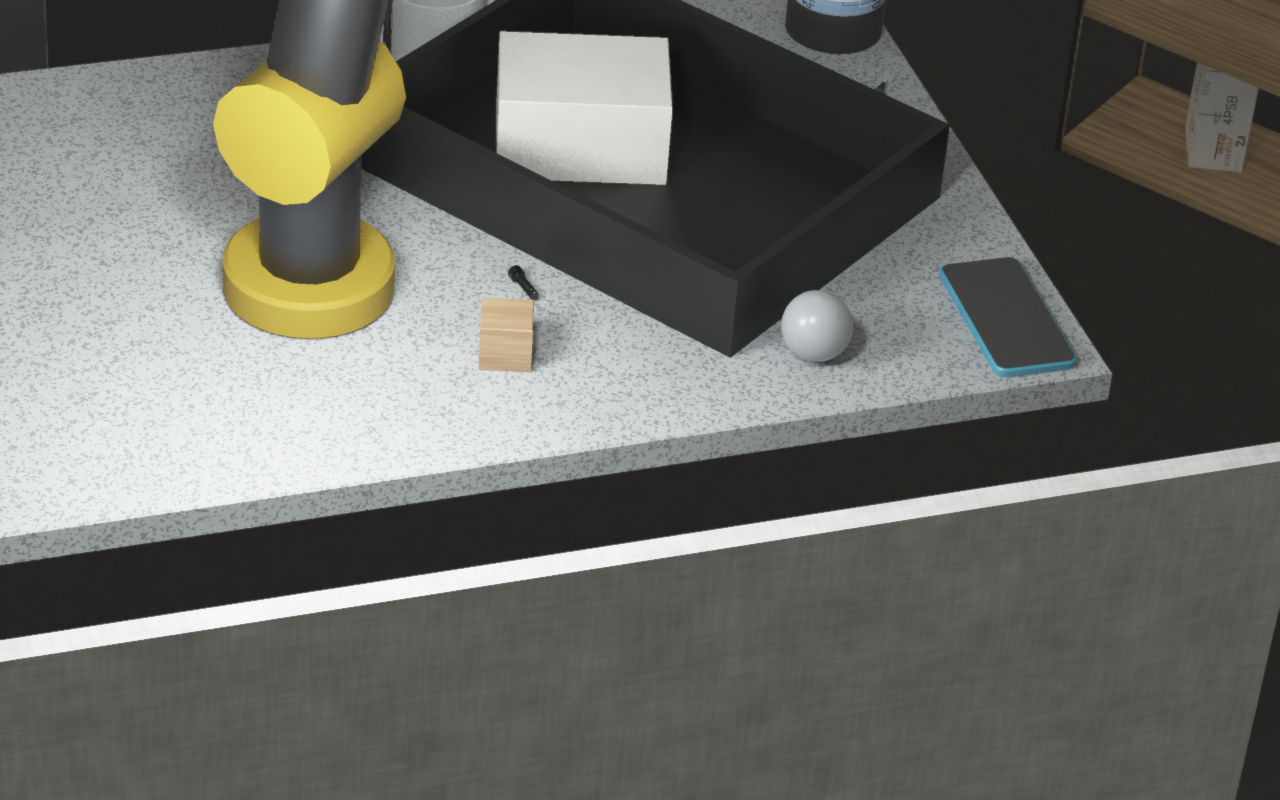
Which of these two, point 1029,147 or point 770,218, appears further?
point 1029,147

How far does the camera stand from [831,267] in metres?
2.969

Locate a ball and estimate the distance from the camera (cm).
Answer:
[817, 325], 285.4 cm

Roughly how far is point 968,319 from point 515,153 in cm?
40.9

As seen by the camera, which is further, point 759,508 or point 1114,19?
point 1114,19

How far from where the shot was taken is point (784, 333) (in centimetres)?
287.4

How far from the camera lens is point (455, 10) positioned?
10.259ft

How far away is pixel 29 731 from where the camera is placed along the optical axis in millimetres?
2395

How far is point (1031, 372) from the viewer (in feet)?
9.498

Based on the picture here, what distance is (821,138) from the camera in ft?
10.246

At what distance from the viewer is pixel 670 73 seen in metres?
3.200

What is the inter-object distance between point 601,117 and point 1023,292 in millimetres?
379

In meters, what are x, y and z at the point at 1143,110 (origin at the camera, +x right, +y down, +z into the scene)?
(0.633, -0.364, 4.575)

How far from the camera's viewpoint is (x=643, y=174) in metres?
3.059

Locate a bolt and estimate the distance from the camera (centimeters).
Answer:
(522, 281), 293.6 centimeters

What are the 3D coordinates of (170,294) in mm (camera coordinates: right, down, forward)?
(-376, -84, 2908)

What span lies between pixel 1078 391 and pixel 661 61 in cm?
46.4

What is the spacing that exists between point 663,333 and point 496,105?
13.16 inches

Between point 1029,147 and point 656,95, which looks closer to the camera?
point 656,95
